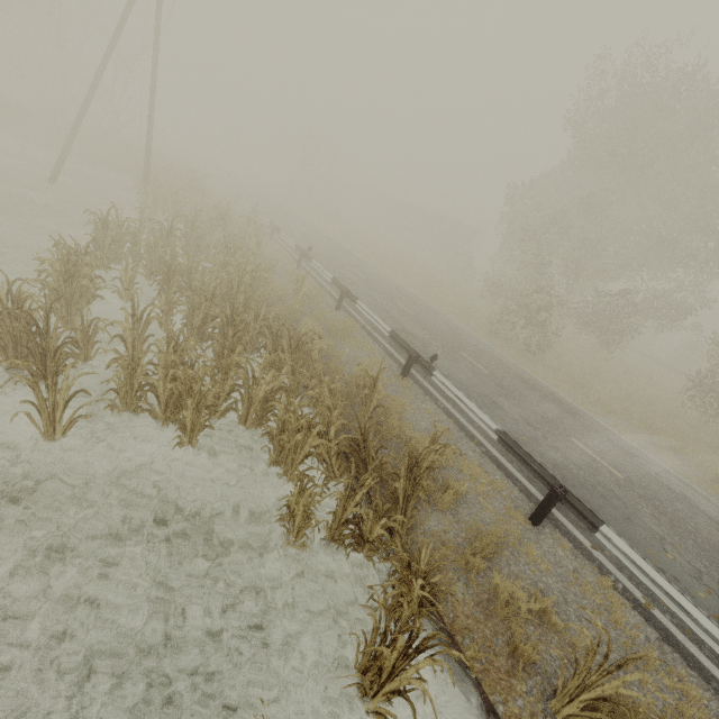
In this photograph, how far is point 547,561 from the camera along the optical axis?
6293 millimetres

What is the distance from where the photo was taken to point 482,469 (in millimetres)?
8016

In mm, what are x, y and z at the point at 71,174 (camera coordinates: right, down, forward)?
(-16332, -10474, 20375)

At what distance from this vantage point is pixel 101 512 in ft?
16.2

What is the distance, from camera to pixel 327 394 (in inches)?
279

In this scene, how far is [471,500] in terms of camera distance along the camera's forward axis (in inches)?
276

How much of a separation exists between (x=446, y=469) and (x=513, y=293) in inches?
733

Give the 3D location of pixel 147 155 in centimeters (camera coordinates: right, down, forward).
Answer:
(-1055, -1016, 1791)

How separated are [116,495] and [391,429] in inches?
194

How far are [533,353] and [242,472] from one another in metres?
16.4

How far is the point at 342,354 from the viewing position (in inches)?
410

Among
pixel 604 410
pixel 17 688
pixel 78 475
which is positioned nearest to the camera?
pixel 17 688

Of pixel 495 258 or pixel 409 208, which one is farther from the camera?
pixel 409 208

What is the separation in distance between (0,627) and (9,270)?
9494mm

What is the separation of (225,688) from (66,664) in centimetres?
157

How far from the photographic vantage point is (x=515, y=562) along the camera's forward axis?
6.01m

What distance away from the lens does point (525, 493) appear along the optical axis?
7711 millimetres

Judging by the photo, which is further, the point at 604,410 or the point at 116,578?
the point at 604,410

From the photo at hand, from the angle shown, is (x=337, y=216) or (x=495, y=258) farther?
(x=337, y=216)

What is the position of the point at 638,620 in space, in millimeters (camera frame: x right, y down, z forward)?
(4490, 4200, 5781)

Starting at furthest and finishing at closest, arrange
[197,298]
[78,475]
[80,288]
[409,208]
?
[409,208], [197,298], [80,288], [78,475]

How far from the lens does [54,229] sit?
1273cm
